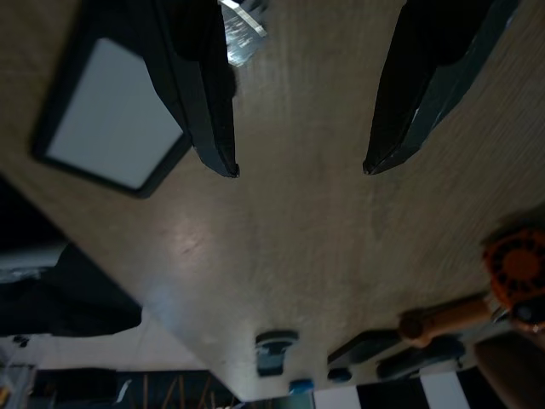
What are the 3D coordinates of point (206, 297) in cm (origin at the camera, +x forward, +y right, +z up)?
(36.4, -7.2, -9.6)

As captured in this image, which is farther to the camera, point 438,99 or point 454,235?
point 454,235

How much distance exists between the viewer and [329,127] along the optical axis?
19.2 centimetres

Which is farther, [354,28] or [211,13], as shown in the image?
[354,28]

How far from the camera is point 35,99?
16.1 centimetres

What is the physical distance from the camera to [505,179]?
247mm

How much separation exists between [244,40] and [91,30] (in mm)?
64

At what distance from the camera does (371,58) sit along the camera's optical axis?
16.0cm

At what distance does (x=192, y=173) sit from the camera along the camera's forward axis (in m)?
0.21

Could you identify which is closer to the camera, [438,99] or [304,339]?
[438,99]

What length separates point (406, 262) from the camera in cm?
33.8

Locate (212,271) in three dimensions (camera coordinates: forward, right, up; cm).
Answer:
(31.7, -5.7, -5.8)

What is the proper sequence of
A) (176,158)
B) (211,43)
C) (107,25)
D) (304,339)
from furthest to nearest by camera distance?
(304,339)
(176,158)
(107,25)
(211,43)

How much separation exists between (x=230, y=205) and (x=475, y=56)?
0.630 ft

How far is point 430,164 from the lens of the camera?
225mm

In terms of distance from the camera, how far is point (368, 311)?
0.44 meters

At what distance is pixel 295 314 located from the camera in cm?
42.7

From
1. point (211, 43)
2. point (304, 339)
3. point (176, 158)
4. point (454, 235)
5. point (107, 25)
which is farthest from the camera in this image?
point (304, 339)

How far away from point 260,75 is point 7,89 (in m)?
0.12

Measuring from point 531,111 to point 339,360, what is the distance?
0.51m

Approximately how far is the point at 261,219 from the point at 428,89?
0.639ft

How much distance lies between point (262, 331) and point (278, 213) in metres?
0.27

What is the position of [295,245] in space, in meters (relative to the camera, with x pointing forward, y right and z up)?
(0.293, 0.020, -0.032)
